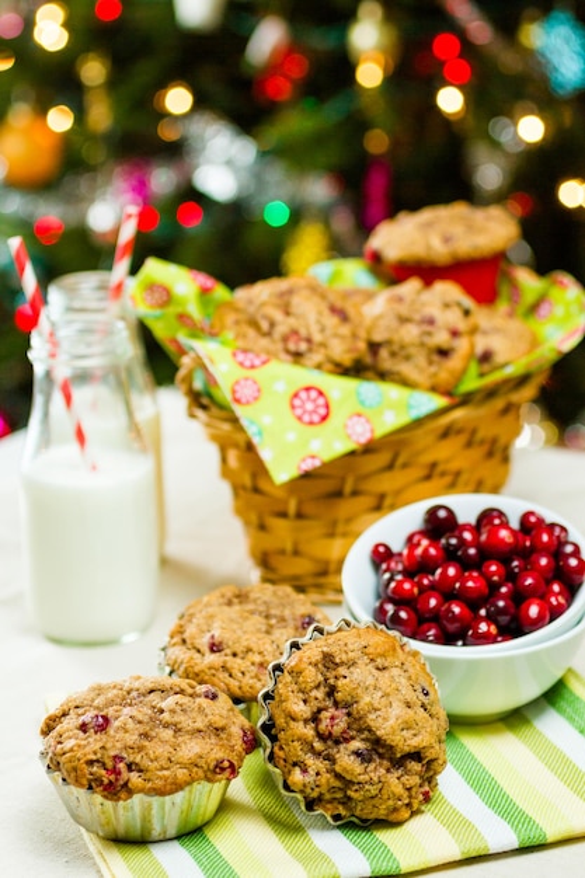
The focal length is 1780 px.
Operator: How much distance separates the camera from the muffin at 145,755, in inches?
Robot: 25.6 inches from the camera.
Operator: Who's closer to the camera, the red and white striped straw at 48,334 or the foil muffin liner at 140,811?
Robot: The foil muffin liner sits closer.
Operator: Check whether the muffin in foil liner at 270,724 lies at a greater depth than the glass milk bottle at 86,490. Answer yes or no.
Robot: No
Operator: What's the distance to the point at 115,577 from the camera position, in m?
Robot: Somewhere near 0.810 meters.
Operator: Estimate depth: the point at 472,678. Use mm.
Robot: The camera is 708 millimeters from the point at 472,678.
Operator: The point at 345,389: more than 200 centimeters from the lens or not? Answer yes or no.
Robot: No
